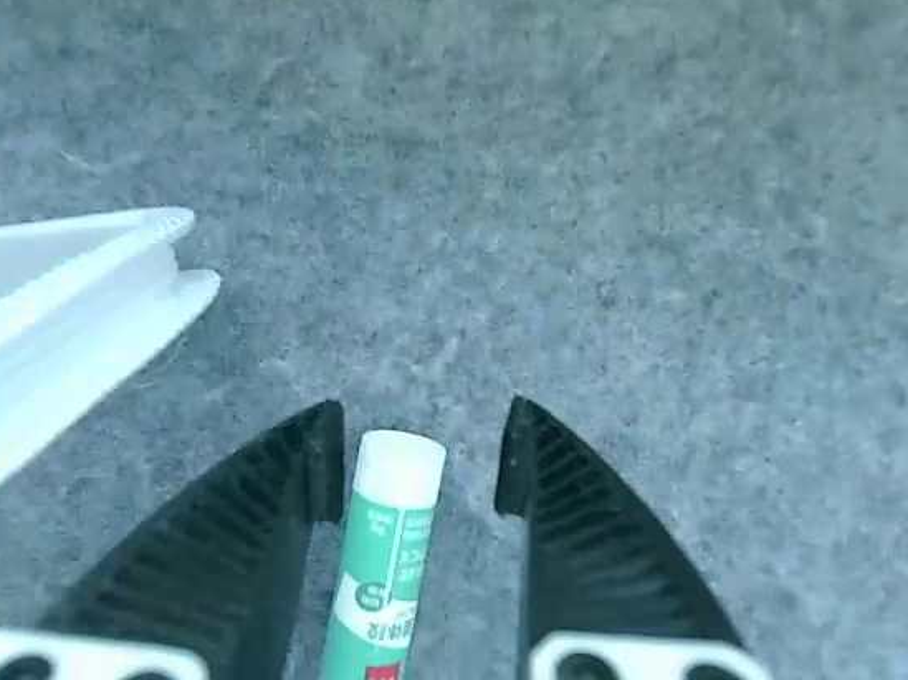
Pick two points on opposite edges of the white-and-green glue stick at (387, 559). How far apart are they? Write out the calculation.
Actual size ~ 1.9 cm
Opposite edges: (340, 551), (423, 566)
Size in the image = sqrt((423 - 340)**2 + (566 - 551)**2) = 84 px
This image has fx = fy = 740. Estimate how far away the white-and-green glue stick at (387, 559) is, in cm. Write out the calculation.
Depth = focal length * actual size / size in the image = 740 * 1.9 / 84 = 16.7 cm
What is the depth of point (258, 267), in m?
0.19
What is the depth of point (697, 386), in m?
0.17
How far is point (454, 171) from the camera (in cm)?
18.0
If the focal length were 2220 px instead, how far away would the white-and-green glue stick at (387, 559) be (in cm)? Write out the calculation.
Depth = focal length * actual size / size in the image = 2220 * 1.9 / 84 = 50.2 cm
